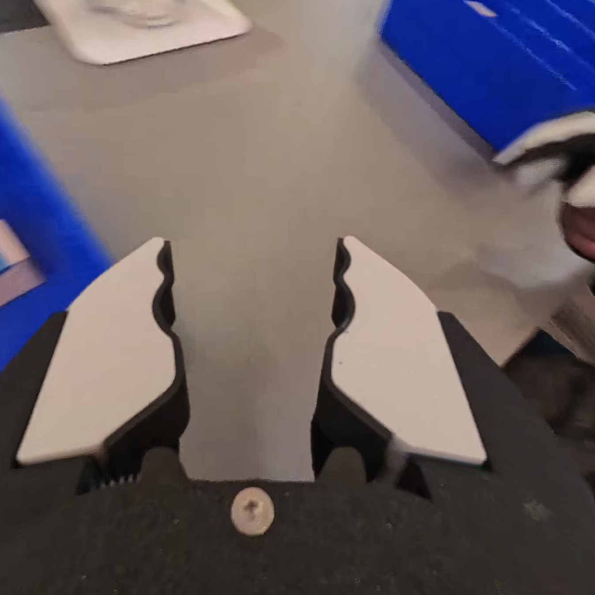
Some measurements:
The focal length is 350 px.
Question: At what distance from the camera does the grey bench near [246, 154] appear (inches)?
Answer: ~14.1 inches

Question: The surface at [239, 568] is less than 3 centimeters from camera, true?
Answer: No

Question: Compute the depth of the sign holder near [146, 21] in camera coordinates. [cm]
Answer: ~38.9 centimeters

